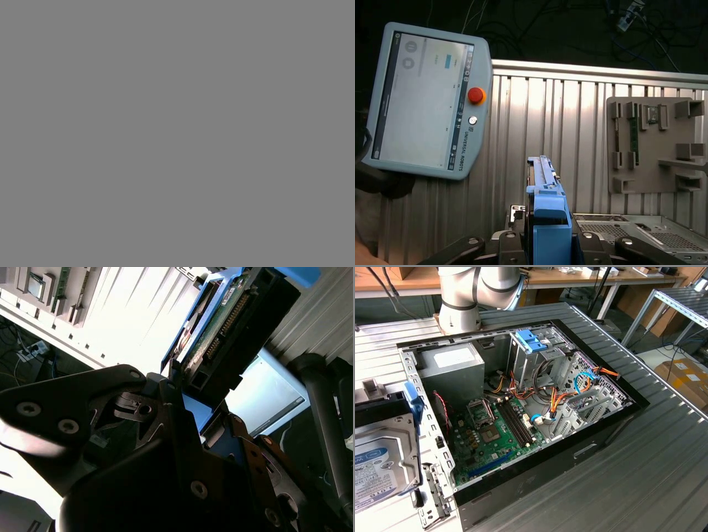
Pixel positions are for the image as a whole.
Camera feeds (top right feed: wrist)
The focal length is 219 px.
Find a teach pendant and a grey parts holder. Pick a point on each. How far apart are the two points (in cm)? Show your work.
Teach pendant: at (427, 99), depth ~ 44.0 cm
Grey parts holder: at (653, 143), depth ~ 49.1 cm
Offset across the image ~ 49.5 cm
Depth offset = 49.1 - 44.0 = 5.1 cm
Distance = sqrt(offset across the image**2 + depth offset**2) = sqrt(49.5**2 + 5.1**2) = 49.8 cm
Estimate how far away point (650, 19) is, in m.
1.380
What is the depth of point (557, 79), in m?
0.491
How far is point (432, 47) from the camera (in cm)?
44.3
